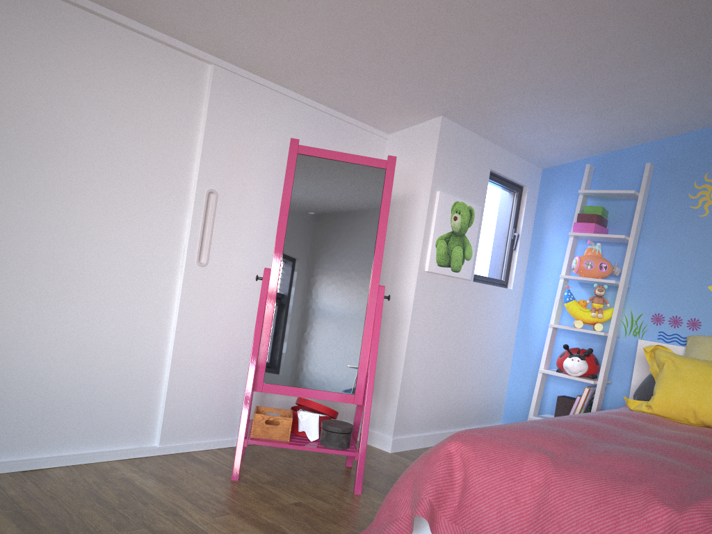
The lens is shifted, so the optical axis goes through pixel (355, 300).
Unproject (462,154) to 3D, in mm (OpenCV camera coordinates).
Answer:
(606, -830, 3495)

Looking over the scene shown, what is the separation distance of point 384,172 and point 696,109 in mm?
1812

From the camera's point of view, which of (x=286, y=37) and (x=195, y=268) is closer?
(x=286, y=37)

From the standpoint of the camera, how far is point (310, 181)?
9.10ft

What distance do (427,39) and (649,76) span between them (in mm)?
1147

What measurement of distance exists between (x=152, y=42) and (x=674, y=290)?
3053 millimetres

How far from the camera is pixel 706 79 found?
2.96m

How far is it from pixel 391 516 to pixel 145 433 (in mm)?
1232

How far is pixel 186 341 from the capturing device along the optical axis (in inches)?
109

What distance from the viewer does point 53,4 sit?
86.8 inches

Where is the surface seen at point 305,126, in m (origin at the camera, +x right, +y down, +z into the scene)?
(-0.25, -0.88, 3.10)

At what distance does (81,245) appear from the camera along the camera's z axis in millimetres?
2383

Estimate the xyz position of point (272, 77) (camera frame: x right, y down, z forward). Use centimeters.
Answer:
(-39, -104, 286)

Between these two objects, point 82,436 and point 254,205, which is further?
point 254,205

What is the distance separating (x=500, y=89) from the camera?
3020 millimetres

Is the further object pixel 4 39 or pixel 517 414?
pixel 517 414

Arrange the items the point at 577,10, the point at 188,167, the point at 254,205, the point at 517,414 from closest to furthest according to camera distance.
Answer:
the point at 577,10 < the point at 188,167 < the point at 254,205 < the point at 517,414

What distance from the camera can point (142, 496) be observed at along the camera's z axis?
88.2 inches

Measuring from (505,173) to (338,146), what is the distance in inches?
46.4

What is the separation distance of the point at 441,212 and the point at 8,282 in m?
2.12

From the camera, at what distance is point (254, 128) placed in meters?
2.88

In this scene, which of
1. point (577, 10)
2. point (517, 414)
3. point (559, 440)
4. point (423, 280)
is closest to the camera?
point (559, 440)

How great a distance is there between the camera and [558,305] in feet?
12.5
